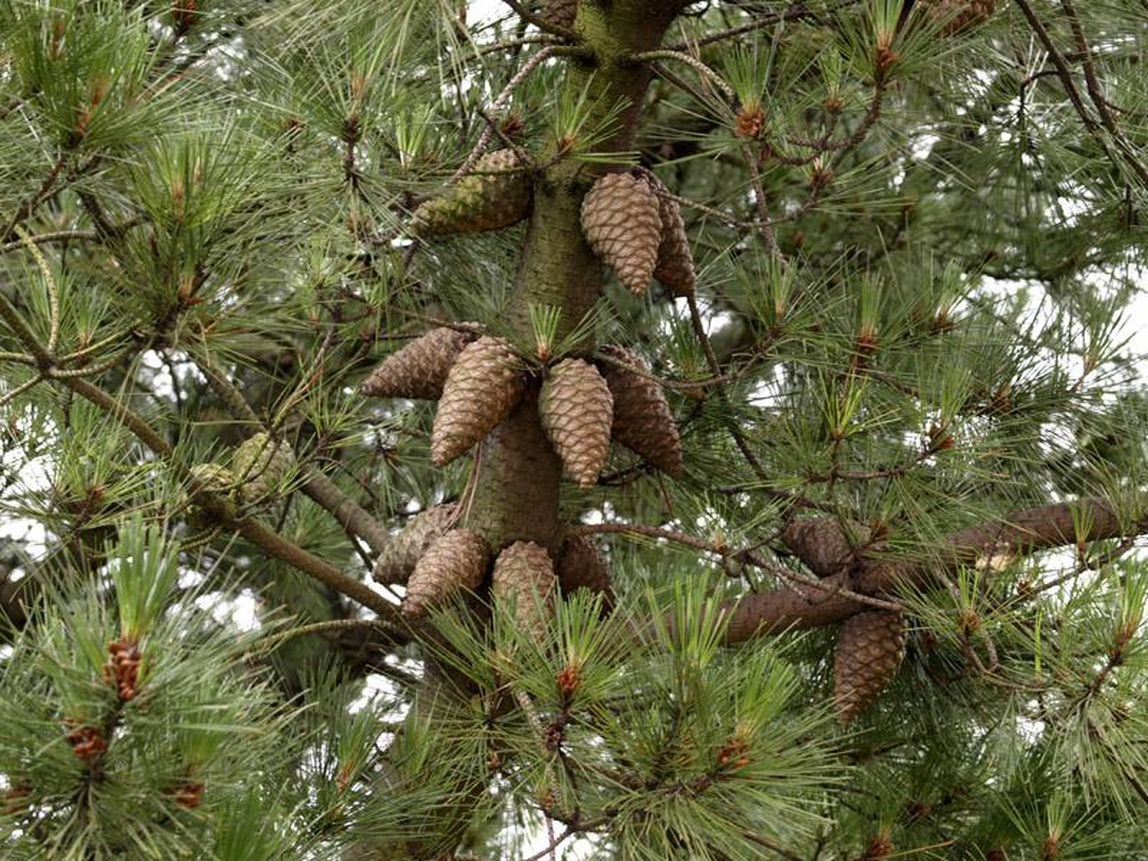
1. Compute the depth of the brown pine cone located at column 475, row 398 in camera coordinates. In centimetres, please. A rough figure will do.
187 cm or so.
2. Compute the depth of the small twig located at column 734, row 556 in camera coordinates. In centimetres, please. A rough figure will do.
190 cm or so.
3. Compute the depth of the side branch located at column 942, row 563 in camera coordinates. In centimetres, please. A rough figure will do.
197 cm or so.
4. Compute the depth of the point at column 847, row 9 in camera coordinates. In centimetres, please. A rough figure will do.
187 cm or so.
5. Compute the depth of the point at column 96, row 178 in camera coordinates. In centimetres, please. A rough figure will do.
173 cm or so.
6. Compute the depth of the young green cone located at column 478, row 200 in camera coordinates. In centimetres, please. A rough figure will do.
196 cm or so.
